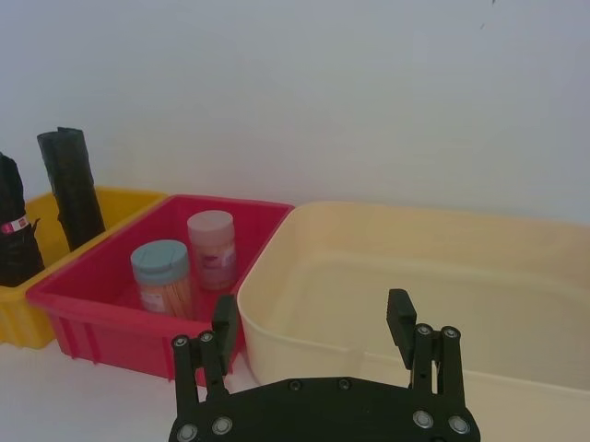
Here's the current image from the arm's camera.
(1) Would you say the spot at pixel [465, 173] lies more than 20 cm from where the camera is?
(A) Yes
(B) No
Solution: (A)
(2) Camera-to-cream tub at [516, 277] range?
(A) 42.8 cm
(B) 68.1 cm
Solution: (A)
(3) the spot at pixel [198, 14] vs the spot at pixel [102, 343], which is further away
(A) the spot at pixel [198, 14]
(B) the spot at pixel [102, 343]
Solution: (A)
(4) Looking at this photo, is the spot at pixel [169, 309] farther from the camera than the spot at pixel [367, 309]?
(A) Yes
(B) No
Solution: (B)
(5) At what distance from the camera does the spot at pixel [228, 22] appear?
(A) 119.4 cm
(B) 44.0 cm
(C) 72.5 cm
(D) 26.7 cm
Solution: (B)
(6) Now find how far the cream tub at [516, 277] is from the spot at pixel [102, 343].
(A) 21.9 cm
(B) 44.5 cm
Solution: (B)
